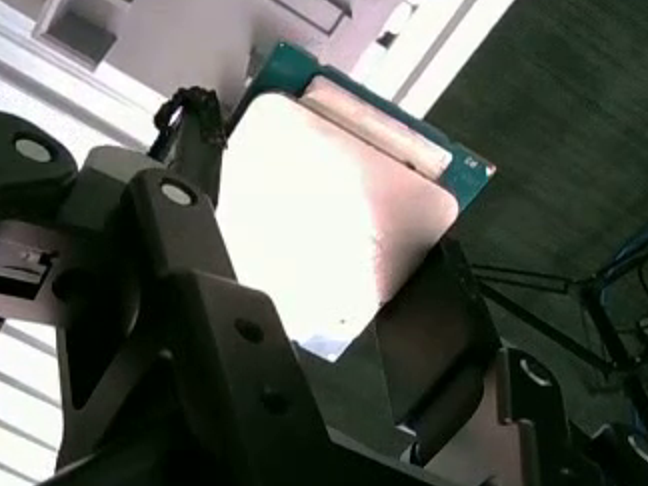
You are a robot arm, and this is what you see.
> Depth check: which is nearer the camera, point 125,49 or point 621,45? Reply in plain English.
Of the two, point 125,49 and point 621,45, the one nearest the camera is point 125,49.
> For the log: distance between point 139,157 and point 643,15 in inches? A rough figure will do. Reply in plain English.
Taking depth into account, point 139,157 and point 643,15 are 50 inches apart.
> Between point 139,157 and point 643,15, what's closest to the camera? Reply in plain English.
Comparing point 139,157 with point 643,15, the nearer to the camera is point 139,157.
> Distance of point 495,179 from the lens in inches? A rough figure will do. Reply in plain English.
The distance between the lens and point 495,179 is 54 inches.
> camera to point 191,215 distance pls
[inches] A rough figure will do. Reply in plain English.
From the lens, point 191,215 is about 4 inches away.
